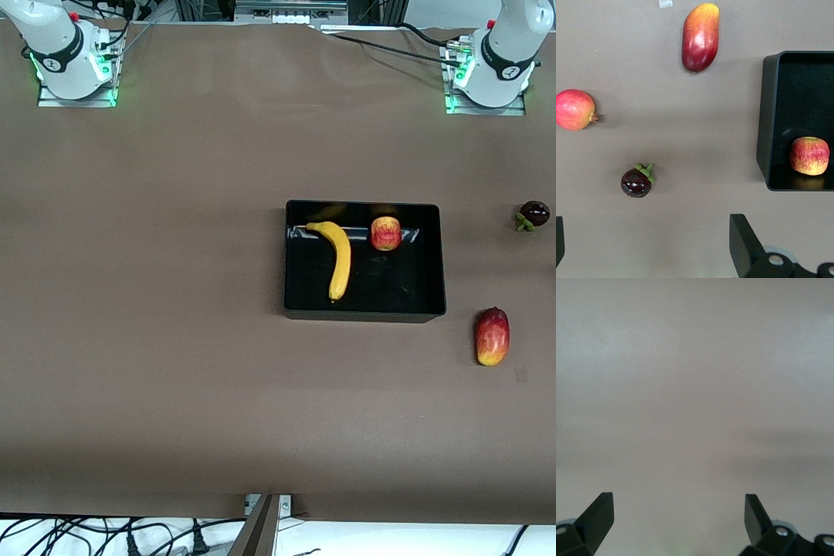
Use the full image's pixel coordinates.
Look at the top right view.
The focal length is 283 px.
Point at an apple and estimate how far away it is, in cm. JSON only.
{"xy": [809, 154], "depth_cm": 52.2}
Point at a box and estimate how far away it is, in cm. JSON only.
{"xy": [767, 120], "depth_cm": 50.1}
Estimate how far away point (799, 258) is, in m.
0.64
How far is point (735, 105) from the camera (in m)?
0.56
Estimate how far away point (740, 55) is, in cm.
53.7
